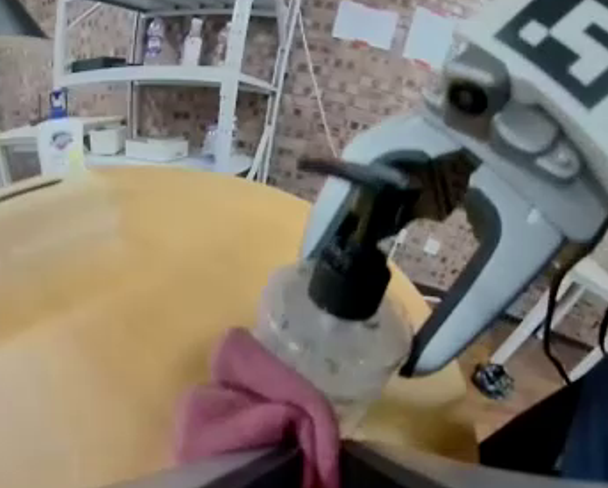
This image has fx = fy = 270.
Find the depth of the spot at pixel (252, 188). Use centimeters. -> roughly 59.2 cm
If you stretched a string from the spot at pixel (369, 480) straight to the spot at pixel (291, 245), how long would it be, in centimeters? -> roughly 34.5 cm
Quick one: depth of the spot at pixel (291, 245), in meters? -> roughly 0.399 m
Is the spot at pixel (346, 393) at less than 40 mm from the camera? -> no
